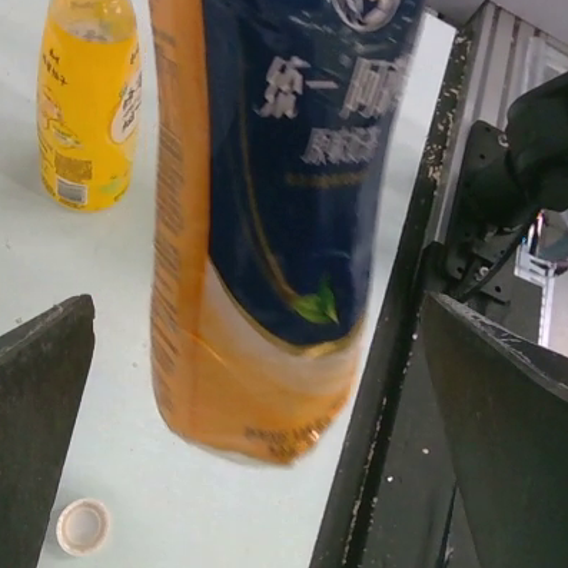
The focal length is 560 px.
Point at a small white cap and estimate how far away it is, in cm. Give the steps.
Location: (82, 525)
Edges: (56, 527), (108, 527)
Span in the image = 108 - 56 = 52 px
Actual span ≈ 3.0 cm
Depth = focal length * actual span / span in the image = 560 * 3.0 / 52 = 32.3 cm
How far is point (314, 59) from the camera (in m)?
0.11
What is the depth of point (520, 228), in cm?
52.5
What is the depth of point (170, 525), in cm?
35.6
